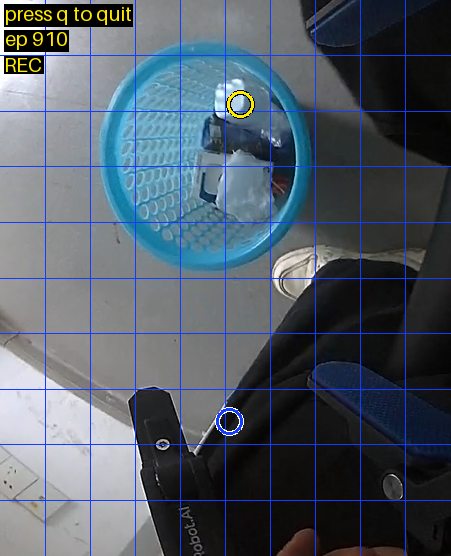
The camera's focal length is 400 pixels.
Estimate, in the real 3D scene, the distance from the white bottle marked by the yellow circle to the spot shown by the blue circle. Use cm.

41

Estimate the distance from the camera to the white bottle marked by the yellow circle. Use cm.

52

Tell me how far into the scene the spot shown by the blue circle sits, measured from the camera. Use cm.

32

